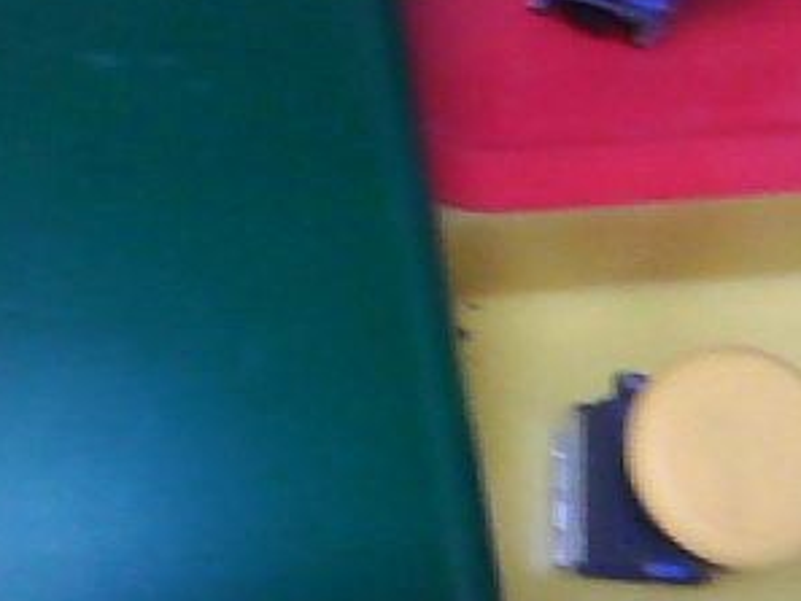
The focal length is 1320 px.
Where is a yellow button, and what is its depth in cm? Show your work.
Pixel: (734, 446)
Endpoints: (679, 363), (797, 553)
Size in the image = √((797 - 679)² + (553 - 363)²) = 224 px
Physical size ≈ 3.7 cm
Depth = focal length × physical size / size in the image = 1320 × 3.7 / 224 = 21.8 cm
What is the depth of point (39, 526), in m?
0.23
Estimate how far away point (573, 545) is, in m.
0.29
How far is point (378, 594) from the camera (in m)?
0.23
